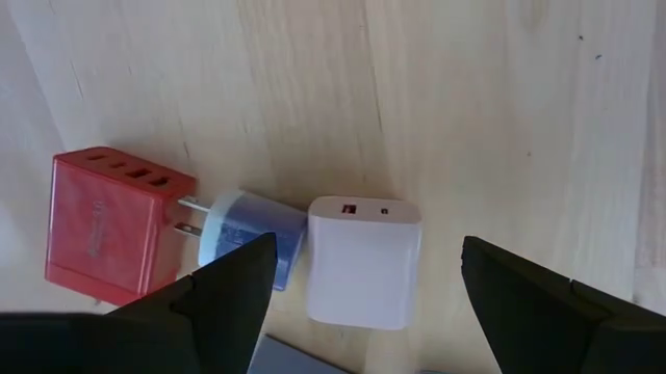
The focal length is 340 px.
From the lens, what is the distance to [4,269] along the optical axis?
0.575 feet

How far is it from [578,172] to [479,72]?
5.7 cm

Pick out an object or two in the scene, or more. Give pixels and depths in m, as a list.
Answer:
- white charger (363, 261): 0.121 m
- red charger (102, 234): 0.129 m

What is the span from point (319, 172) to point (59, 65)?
12.0 centimetres

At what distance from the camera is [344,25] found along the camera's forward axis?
126 millimetres

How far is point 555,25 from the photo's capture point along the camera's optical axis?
0.390ft

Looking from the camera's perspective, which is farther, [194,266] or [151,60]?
[194,266]

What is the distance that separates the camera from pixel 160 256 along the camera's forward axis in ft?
0.44

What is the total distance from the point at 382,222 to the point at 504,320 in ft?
0.16

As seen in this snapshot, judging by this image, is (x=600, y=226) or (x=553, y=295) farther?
(x=600, y=226)

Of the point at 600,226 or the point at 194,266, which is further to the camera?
the point at 194,266

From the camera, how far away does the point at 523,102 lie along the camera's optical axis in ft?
0.42

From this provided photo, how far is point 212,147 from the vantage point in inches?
5.69

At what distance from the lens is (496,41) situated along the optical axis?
122mm

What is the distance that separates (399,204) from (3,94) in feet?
0.59

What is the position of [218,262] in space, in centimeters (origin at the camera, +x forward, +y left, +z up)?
(8.2, 2.9, -1.8)

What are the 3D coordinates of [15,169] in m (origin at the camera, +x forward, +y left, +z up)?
(0.158, 0.152, 0.010)

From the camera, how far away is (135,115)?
5.68 inches
